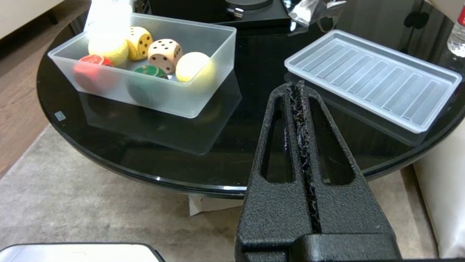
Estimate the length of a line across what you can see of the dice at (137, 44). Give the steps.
True span ≈ 6.6 cm
Opposite edges: (133, 60), (143, 27)
Span in the image = √((143 − 133)² + (60 − 27)²) = 34 px
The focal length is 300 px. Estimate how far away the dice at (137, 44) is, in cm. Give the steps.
Depth = focal length × true span ÷ span in the image = 300 × 6.6 ÷ 34 = 58.2 cm
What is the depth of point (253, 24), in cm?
67.7
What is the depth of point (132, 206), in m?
0.80
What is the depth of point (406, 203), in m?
0.79
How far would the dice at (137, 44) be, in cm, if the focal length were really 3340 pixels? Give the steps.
Depth = focal length × true span ÷ span in the image = 3340 × 6.6 ÷ 34 = 648.4 cm
